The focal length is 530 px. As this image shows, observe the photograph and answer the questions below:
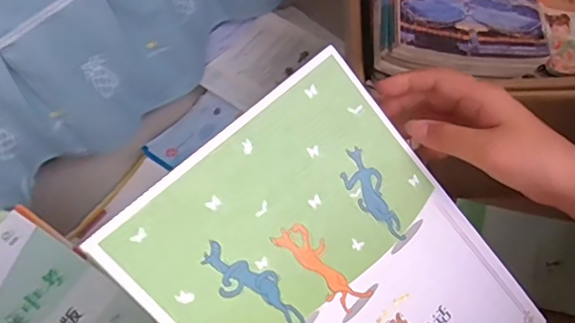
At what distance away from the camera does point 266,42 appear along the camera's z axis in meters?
1.04

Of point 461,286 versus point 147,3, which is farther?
point 147,3

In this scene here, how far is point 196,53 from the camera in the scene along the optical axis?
1.00 metres

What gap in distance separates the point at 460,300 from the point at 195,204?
175 mm

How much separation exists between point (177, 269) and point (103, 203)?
68.3 centimetres

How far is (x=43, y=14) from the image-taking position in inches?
29.51

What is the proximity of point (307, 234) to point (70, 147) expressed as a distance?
2.328 feet

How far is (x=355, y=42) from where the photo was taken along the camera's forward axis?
682 millimetres

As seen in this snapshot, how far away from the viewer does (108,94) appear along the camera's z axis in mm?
894

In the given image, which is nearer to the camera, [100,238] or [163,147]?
[100,238]

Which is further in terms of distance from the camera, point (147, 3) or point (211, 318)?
point (147, 3)

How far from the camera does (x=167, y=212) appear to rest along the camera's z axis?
0.28 m

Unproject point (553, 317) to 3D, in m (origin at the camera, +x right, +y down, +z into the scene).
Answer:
(0.411, 0.243, 0.761)

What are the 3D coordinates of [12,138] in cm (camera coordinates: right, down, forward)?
(-39.0, -3.3, 85.7)

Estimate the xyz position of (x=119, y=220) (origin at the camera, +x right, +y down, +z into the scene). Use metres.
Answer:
(-0.078, 0.028, 0.272)

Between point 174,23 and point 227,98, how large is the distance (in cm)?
15.5

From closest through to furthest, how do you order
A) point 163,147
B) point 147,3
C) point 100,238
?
point 100,238 → point 147,3 → point 163,147

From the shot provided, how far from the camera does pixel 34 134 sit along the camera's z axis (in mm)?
871

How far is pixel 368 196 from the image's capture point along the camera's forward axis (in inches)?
12.51

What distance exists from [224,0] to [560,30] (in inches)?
23.61

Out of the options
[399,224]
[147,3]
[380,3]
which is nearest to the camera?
[399,224]

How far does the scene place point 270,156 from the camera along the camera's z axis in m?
0.30

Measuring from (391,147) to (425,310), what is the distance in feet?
0.34
